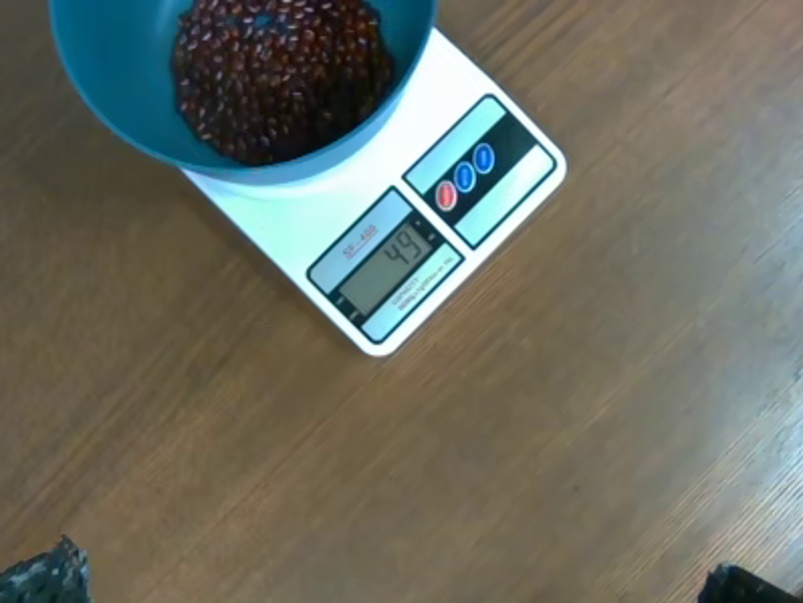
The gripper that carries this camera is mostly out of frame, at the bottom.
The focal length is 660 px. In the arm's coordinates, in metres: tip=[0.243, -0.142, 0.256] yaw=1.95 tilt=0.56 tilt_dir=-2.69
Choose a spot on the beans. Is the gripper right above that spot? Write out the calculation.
Beans: at (277, 63)
Going straight down, the gripper lands at: (422, 477)
Error right in the image ≈ -0.074 m
Error up in the image ≈ 0.214 m
Image right, in the arm's axes = (cos(yaw), sin(yaw)) = (cos(1.95), sin(1.95)) = (-0.370, 0.929)
Image up, in the arm's axes = (-sin(yaw), cos(yaw)) = (-0.929, -0.370)
Move = error right × image right + error up × image up = -0.074 × (-0.370, 0.929) + 0.214 × (-0.929, -0.370) = (-0.171, -0.148) m
Goal = tip + move = (0.243, -0.142) + (-0.171, -0.148) = (0.072, -0.290) m
Length of the move = √((-0.171)² + (-0.148)²) = 0.226 m
Lined up (within 0.02 m)? 0.226 ≥ 0.02, so no
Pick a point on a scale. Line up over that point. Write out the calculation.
Scale: at (493, 150)
Going straight down, the gripper lands at: (422, 477)
Error right in the image ≈ 0.038 m
Error up in the image ≈ 0.177 m
Image right, in the arm's axes = (cos(yaw), sin(yaw)) = (cos(1.95), sin(1.95)) = (-0.370, 0.929)
Image up, in the arm's axes = (-sin(yaw), cos(yaw)) = (-0.929, -0.370)
Move = error right × image right + error up × image up = 0.038 × (-0.370, 0.929) + 0.177 × (-0.929, -0.370) = (-0.178, -0.030) m
Goal = tip + move = (0.243, -0.142) + (-0.178, -0.030) = (0.065, -0.172) m
Length of the move = √((-0.178)² + (-0.030)²) = 0.181 m
Lined up before the move (within 0.02 m)? 0.181 ≥ 0.02, so no
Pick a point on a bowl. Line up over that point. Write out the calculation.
Bowl: at (116, 97)
Going straight down, the gripper lands at: (422, 477)
Error right in the image ≈ -0.138 m
Error up in the image ≈ 0.175 m
Image right, in the arm's axes = (cos(yaw), sin(yaw)) = (cos(1.95), sin(1.95)) = (-0.370, 0.929)
Image up, in the arm's axes = (-sin(yaw), cos(yaw)) = (-0.929, -0.370)
Move = error right × image right + error up × image up = -0.138 × (-0.370, 0.929) + 0.175 × (-0.929, -0.370) = (-0.112, -0.193) m
Goal = tip + move = (0.243, -0.142) + (-0.112, -0.193) = (0.131, -0.335) m
Length of the move = √((-0.112)² + (-0.193)²) = 0.223 m
Lined up before the move (within 0.02 m)? 0.223 ≥ 0.02, so no
